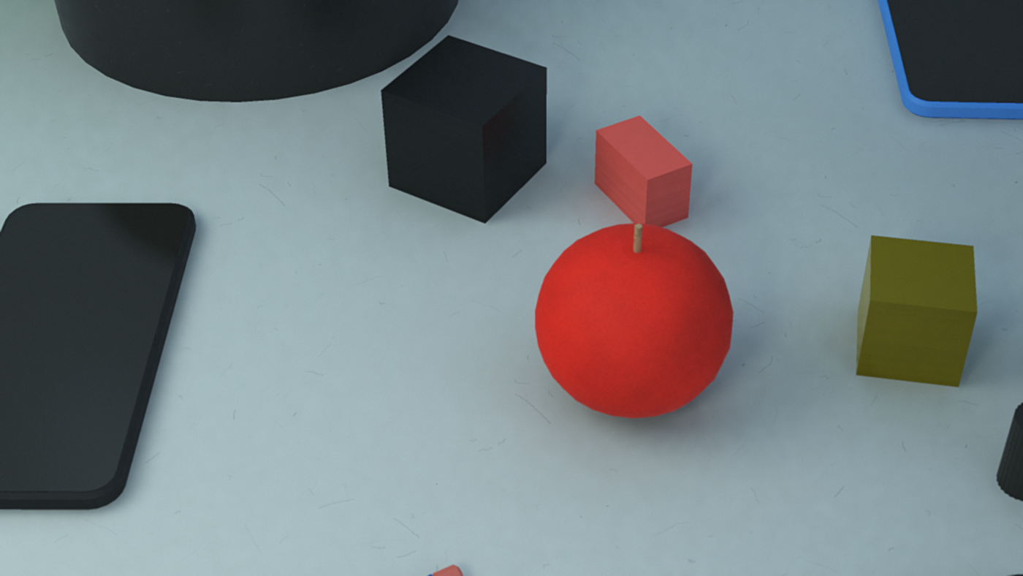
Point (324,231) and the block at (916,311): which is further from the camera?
point (324,231)
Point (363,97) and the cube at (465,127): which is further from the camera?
point (363,97)
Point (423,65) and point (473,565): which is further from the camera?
point (423,65)
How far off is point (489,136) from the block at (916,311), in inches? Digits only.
6.8
